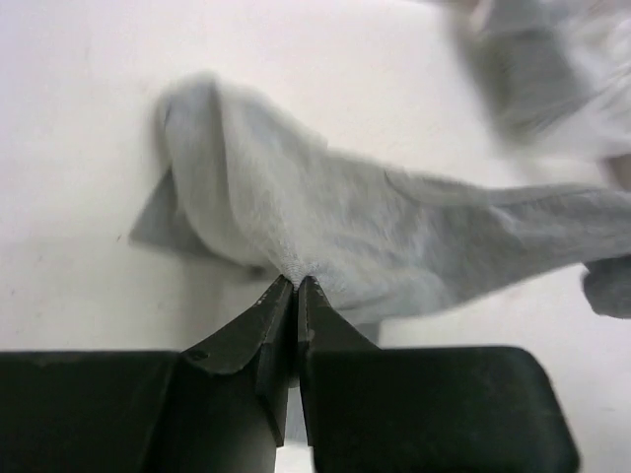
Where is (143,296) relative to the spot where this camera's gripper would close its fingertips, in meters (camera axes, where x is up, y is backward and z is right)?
(-0.028, -0.163, -0.130)

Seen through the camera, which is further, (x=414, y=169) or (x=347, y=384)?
(x=414, y=169)

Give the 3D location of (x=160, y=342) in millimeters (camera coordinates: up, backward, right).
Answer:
(-80, -305, -118)

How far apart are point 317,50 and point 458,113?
0.23 metres

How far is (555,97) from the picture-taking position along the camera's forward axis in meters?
0.50

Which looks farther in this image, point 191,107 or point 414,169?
point 414,169

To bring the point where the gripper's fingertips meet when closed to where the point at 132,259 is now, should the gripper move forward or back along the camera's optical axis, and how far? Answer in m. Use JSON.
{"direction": "forward", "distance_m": 0.170}

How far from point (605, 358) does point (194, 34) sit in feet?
2.10

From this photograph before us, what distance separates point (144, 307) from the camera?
1.015 ft

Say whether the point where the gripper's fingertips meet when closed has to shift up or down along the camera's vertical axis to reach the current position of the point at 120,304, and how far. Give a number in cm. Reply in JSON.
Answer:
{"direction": "down", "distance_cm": 3.3}

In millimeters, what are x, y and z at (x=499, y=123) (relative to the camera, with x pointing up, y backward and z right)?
(180, -578, 290)

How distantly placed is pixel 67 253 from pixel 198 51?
0.863ft

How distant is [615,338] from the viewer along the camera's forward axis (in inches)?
20.05

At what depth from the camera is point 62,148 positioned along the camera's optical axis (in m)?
0.33

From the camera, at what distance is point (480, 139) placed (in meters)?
0.56

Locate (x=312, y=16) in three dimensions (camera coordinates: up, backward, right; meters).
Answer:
(0.309, -0.522, 0.005)

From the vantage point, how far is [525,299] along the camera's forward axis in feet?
1.50

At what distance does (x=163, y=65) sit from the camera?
0.40 meters

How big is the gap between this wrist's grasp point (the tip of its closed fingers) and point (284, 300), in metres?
0.03

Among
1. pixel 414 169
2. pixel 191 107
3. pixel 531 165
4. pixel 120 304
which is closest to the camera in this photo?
pixel 120 304

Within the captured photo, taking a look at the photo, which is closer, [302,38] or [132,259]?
[132,259]

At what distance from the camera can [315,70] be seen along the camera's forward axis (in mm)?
484

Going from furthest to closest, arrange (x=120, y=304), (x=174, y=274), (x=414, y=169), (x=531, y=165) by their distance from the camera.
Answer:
(x=531, y=165)
(x=414, y=169)
(x=174, y=274)
(x=120, y=304)

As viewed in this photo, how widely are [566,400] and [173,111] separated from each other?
0.53 meters

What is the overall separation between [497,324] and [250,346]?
1.372 feet

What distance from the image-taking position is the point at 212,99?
1.244 ft

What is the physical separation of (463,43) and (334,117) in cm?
34.5
